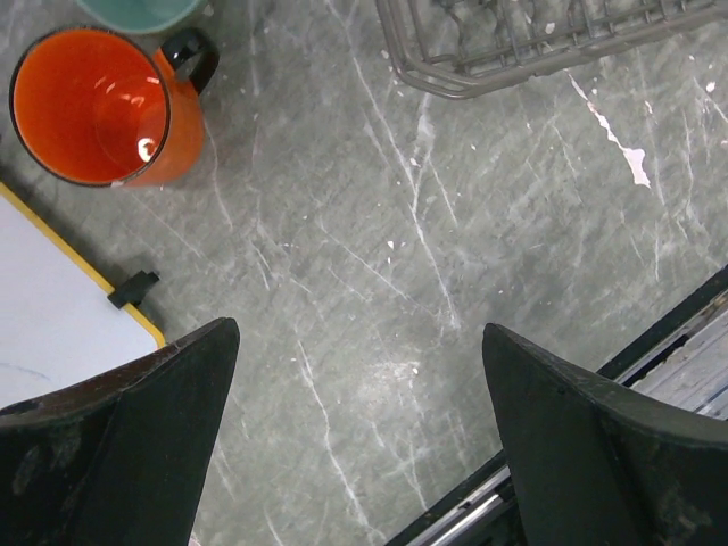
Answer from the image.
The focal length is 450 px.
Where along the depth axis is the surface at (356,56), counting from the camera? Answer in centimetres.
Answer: 33.4 cm
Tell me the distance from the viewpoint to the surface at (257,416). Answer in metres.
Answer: 0.383 m
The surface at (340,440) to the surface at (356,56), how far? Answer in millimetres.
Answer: 317 mm
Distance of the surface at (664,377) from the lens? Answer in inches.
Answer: 15.7 in
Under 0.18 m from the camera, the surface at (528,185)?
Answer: No
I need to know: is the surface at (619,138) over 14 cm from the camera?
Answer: Yes
